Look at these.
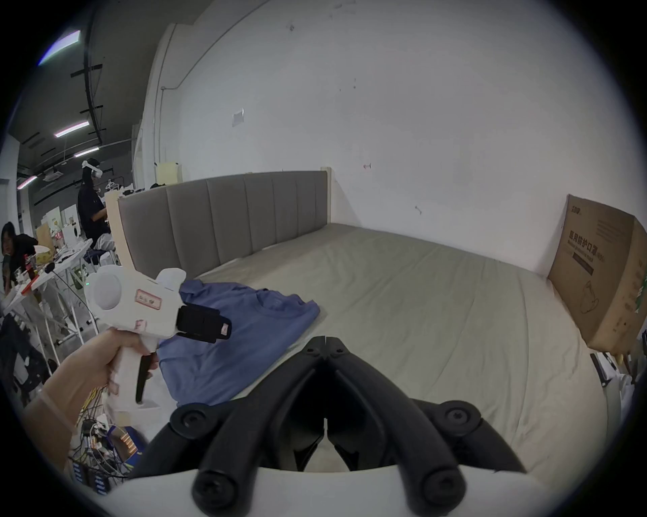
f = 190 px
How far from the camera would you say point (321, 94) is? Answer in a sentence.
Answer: Relative to the camera, point (321, 94) sits at a depth of 988 mm.
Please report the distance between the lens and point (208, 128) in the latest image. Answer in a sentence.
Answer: Looking through the camera, point (208, 128) in the latest image is about 1786 mm away.
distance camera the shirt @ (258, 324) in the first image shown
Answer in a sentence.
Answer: The depth of the shirt @ (258, 324) in the first image shown is 416 mm.
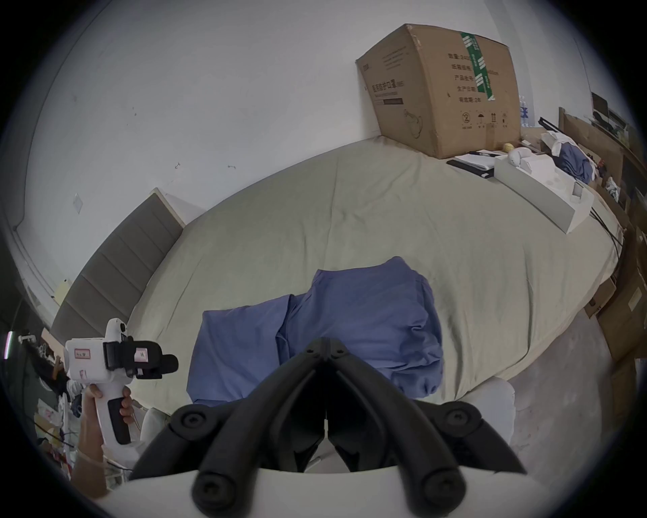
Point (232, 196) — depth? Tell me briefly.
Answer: The distance from the camera to point (232, 196) is 1056 mm.
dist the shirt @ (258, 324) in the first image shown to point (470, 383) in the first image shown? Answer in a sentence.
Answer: Point (470, 383) in the first image shown lies at a distance from the shirt @ (258, 324) in the first image shown of about 479 mm.
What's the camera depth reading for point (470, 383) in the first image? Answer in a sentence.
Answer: The distance between the lens and point (470, 383) in the first image is 246 mm.
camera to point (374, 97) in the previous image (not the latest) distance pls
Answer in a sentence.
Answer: The camera sees point (374, 97) in the previous image (not the latest) at a depth of 836 mm.
